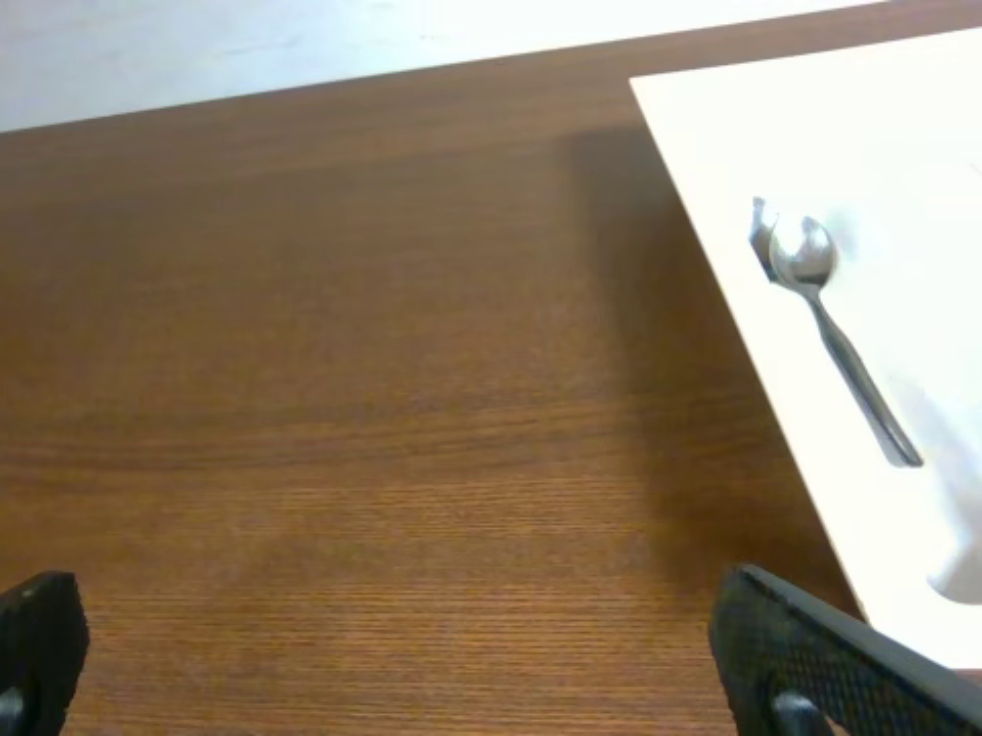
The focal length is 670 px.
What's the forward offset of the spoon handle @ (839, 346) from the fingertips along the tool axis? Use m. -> 0.186 m
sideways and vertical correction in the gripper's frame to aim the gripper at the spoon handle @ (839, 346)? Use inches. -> Right: 7.4 in / down: 1.7 in
